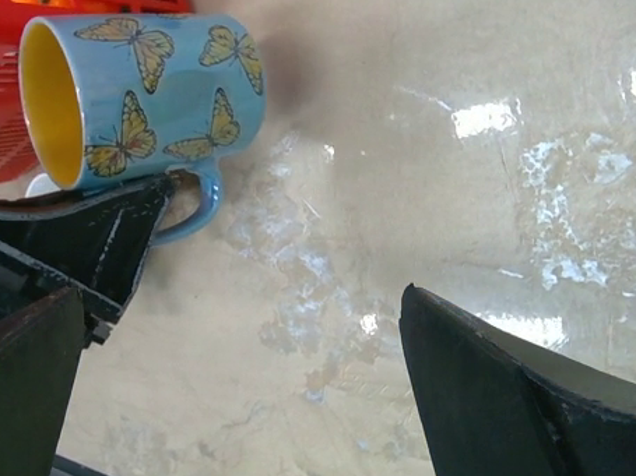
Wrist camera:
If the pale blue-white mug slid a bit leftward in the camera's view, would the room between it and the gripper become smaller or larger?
Larger
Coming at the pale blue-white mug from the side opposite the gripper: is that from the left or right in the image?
Left
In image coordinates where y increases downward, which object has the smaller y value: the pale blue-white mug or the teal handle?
The pale blue-white mug
